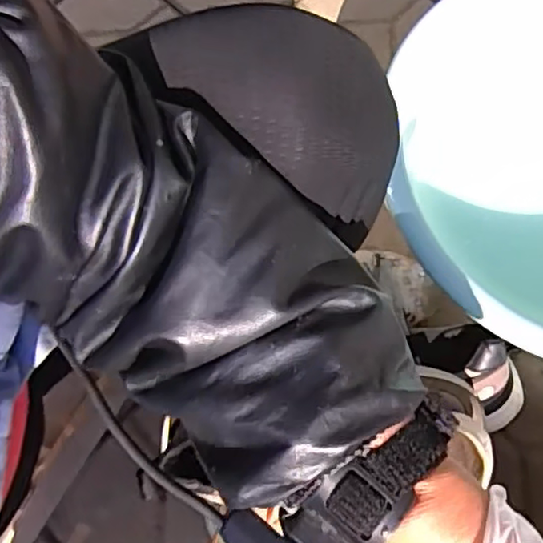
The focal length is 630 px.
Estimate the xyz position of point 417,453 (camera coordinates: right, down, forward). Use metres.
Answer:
(0.063, 0.076, 0.276)

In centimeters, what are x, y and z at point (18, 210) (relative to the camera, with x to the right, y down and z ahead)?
(-8.4, -2.2, 22.8)

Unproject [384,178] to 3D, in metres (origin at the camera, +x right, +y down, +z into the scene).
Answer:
(0.061, -0.050, 0.332)

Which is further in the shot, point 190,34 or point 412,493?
point 190,34

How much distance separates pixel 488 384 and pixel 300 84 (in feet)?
1.284

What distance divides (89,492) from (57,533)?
0.152 feet

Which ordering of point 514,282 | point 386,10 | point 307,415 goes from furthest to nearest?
point 386,10 → point 514,282 → point 307,415

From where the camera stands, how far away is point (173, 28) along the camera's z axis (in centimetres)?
31.3

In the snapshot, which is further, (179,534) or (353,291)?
(179,534)

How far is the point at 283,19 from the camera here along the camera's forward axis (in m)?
0.302

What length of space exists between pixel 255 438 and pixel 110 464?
49.0 cm

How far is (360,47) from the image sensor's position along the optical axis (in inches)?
12.42

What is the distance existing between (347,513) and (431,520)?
0.034 metres

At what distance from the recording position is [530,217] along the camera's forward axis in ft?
2.279

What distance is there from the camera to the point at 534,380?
0.665m

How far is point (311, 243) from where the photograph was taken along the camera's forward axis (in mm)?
290

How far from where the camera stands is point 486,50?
67.9 centimetres

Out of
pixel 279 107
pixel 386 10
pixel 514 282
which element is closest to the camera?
pixel 279 107

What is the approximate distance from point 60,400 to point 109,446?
0.232ft

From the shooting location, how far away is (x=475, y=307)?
53.9 cm

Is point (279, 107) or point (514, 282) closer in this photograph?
point (279, 107)

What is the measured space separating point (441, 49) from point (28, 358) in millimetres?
512

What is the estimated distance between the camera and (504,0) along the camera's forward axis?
2.140 ft
